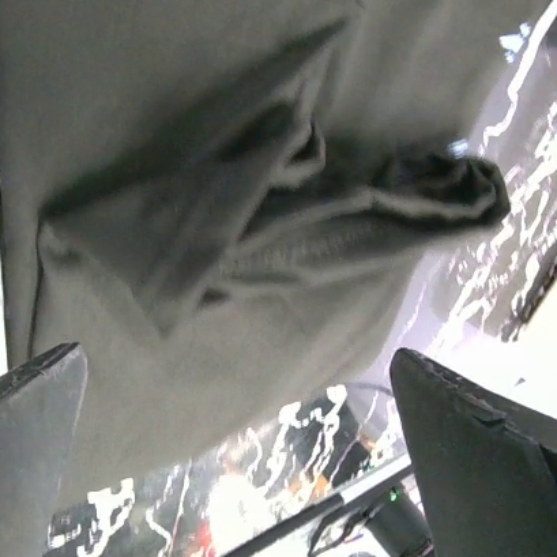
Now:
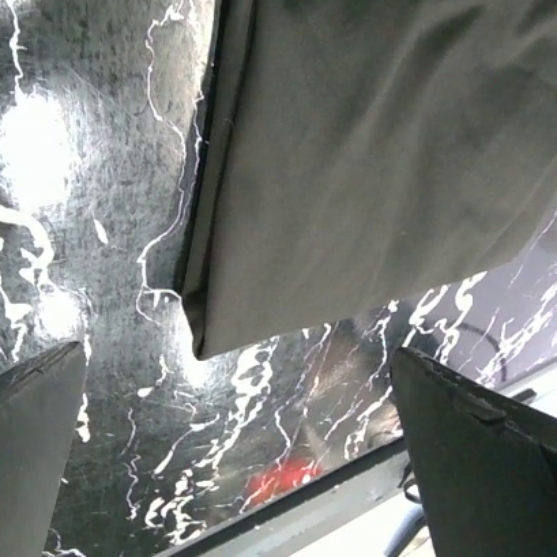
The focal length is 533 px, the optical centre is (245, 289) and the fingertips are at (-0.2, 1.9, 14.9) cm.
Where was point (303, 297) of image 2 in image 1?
[136, 450]
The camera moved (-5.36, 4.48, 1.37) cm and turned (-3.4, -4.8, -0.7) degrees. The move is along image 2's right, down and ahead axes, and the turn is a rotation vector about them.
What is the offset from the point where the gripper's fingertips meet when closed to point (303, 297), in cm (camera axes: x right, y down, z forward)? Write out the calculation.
Same point in image 1: (136, 450)
Lens distortion: small
Without the rotation = (136, 450) rotated by (3.4, 4.8, 0.7) degrees = (181, 413)
Disparity in x = 181 − 303 = -122 px
Pixels from centre = 181 − 245 = -64 px
Depth = (focal length × move right − pixels from centre × move ahead) / disparity = (533 × (-5.36) − (-64) × 1.37) / (-122) = (-2856.88 − (-87.68)) / (-122) = -2769.2 / (-122) = 22.7 cm
Right of the camera = (x − centre x) × depth / focal length = (303 − 245) × 22.7 / 533 = 2.5 cm
Down from the camera = (y − centre y) × depth / focal length = (297 − 289) × 22.7 / 533 = 0.3 cm
Offset = (right, down, depth) − fingertips = (2.5, 0.3, 22.7) − (-0.2, 1.9, 14.9) = (2.7, -1.6, 7.8) cm
Would the fingertips close on that exact spot? no
